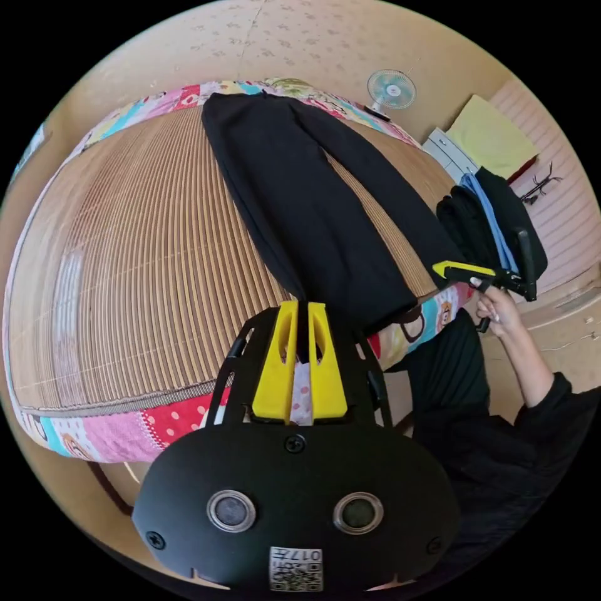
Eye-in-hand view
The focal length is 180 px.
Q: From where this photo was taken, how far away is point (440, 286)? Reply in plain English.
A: Point (440, 286) appears at a camera distance of 0.276 m.
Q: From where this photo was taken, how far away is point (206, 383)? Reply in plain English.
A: Point (206, 383) appears at a camera distance of 0.139 m.
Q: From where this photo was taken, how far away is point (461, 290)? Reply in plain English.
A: Point (461, 290) appears at a camera distance of 0.320 m.
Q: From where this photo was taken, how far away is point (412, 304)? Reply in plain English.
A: Point (412, 304) appears at a camera distance of 0.232 m.
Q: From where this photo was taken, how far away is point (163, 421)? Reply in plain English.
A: Point (163, 421) appears at a camera distance of 0.117 m.
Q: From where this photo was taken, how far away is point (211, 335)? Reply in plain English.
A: Point (211, 335) appears at a camera distance of 0.153 m.
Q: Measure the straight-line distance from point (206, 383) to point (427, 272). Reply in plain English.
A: The segment joining point (206, 383) and point (427, 272) has a length of 0.374 m.
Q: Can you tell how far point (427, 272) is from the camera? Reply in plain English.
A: In camera coordinates, point (427, 272) has a depth of 0.281 m.
